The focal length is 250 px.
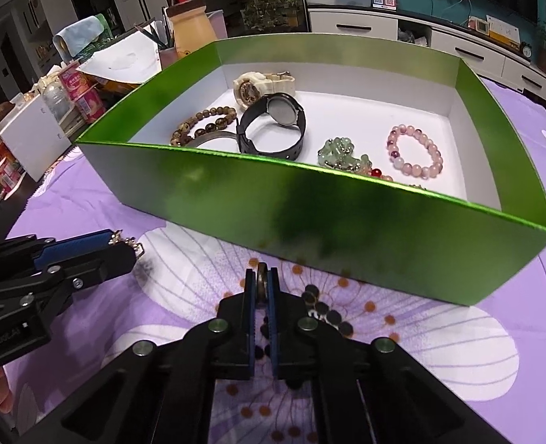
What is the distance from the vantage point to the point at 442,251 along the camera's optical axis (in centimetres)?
8.0

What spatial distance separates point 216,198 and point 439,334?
13.6cm

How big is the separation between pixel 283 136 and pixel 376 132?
8.4 centimetres

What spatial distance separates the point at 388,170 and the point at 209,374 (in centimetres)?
17.1

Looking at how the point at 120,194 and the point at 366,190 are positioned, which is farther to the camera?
the point at 120,194

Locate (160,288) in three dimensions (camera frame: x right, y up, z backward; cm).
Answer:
(-7.0, -4.2, -14.1)

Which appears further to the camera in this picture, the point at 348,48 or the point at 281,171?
the point at 348,48

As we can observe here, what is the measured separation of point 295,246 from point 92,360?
152 mm

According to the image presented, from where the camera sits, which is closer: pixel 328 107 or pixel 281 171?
pixel 281 171

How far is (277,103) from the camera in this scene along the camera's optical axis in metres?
0.20

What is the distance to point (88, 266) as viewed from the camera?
0.316ft

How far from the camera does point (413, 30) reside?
1108 mm

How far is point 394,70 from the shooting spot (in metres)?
0.19

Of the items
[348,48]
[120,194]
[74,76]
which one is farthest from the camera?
[74,76]

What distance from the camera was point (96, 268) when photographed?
9.9cm

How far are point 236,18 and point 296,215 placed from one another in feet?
12.83

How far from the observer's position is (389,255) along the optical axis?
9.6 centimetres

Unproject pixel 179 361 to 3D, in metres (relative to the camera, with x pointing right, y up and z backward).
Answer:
(-0.027, -0.041, -0.061)

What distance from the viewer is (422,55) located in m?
0.16

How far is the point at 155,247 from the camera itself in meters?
0.16

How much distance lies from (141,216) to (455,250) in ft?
0.67

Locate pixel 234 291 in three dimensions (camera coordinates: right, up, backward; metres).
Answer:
(-0.021, -0.039, -0.135)

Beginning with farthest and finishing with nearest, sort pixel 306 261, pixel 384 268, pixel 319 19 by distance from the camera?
pixel 319 19 > pixel 306 261 > pixel 384 268
